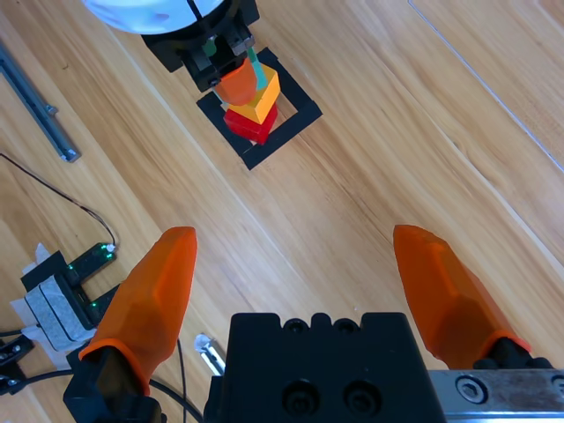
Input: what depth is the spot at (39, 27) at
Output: 41.3 cm
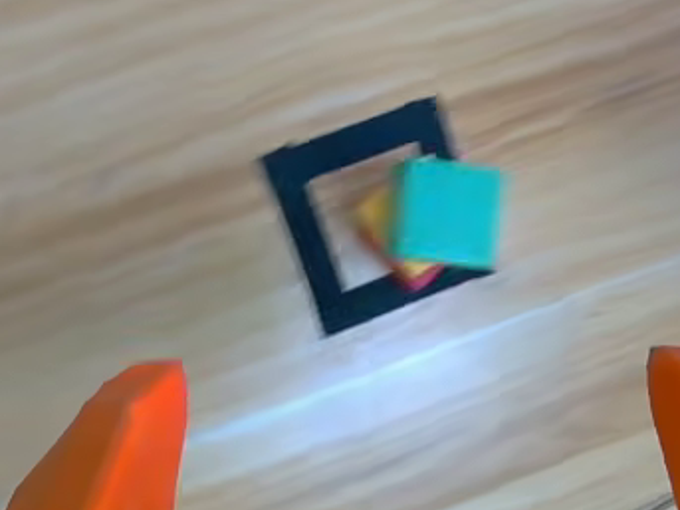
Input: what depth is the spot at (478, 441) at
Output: 43.7 cm
